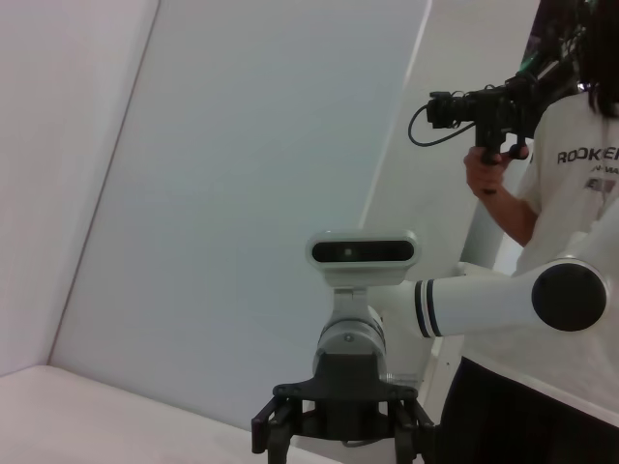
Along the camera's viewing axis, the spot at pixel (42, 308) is 0.816 m out.
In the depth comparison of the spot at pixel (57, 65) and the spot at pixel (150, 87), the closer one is the spot at pixel (57, 65).
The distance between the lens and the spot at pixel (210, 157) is 0.881 m.
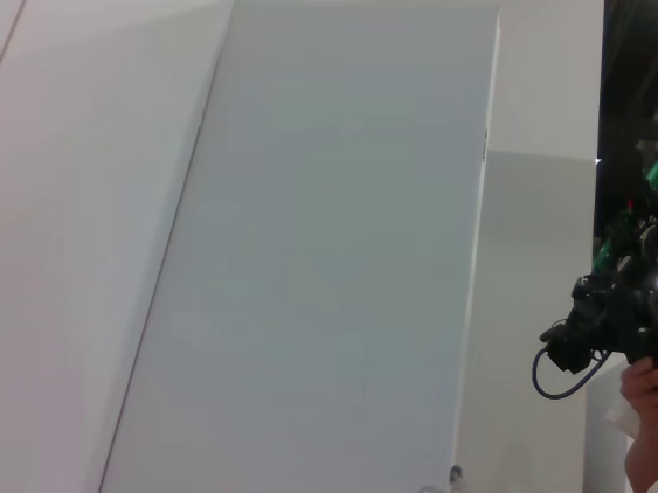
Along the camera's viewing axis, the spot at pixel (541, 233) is 2.121 m out.
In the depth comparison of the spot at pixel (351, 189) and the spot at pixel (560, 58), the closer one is the spot at pixel (351, 189).
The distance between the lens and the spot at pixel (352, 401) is 0.823 m.
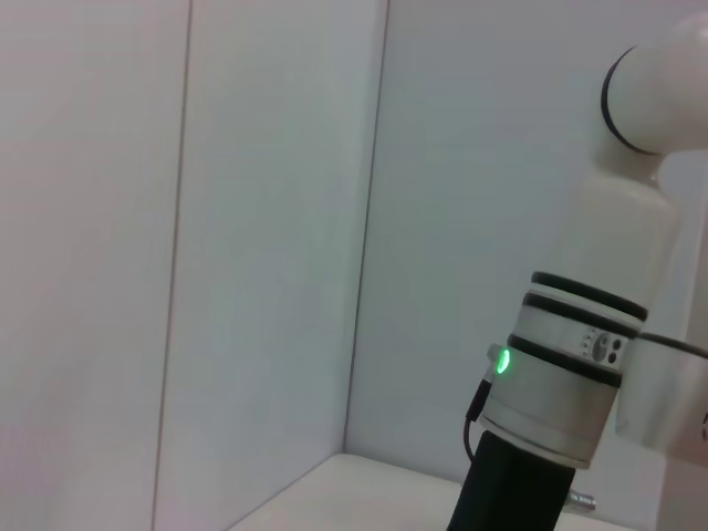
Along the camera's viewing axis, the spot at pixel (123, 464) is 0.499 m out.
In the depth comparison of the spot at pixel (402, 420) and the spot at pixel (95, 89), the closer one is the spot at pixel (95, 89).
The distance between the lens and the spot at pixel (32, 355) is 0.410 m.
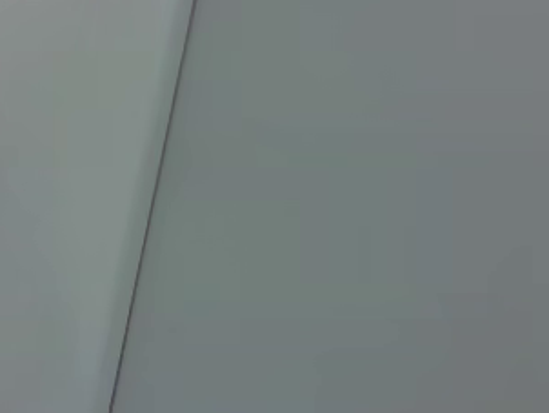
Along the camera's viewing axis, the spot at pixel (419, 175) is 0.929 m out.
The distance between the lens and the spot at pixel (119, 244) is 0.903 m.
